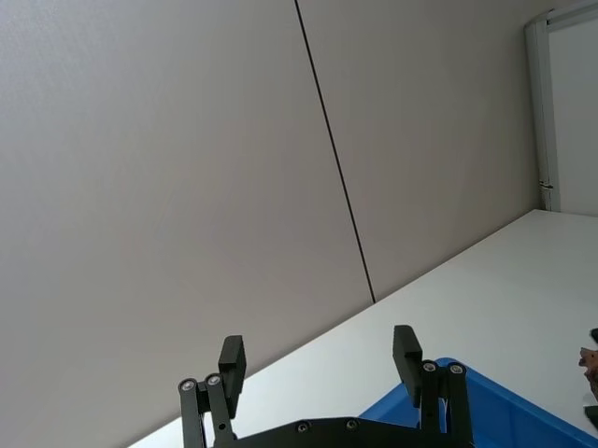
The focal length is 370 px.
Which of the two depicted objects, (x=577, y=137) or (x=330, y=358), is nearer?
(x=330, y=358)

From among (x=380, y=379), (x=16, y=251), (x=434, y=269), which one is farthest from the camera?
(x=434, y=269)

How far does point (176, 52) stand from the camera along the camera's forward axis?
1.400ft

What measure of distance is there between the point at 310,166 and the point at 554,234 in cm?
46.1

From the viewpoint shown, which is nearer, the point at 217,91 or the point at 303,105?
the point at 217,91

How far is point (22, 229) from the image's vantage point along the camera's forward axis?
15.12 inches

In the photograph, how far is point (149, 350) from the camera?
46.0cm

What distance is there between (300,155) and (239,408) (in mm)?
338

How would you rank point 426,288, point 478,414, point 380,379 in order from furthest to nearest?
point 426,288
point 380,379
point 478,414

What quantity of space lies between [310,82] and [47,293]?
0.412 meters

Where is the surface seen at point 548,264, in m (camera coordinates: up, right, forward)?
(-0.072, 0.387, 0.568)

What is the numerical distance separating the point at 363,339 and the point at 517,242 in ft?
1.154

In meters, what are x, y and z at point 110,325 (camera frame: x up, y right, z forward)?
(-0.128, -0.226, 0.436)

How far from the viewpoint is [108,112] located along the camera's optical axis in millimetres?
404

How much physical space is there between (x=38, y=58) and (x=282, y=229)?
1.095 ft

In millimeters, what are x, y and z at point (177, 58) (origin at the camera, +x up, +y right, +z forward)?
(188, -144, 429)

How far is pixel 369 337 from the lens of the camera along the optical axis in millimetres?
522

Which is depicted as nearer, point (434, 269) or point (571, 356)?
point (571, 356)

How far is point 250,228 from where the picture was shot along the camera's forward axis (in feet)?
1.630

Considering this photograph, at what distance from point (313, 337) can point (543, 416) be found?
338mm

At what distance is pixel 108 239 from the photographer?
42.2cm

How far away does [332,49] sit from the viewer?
0.512m

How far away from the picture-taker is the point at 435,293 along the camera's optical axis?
579mm
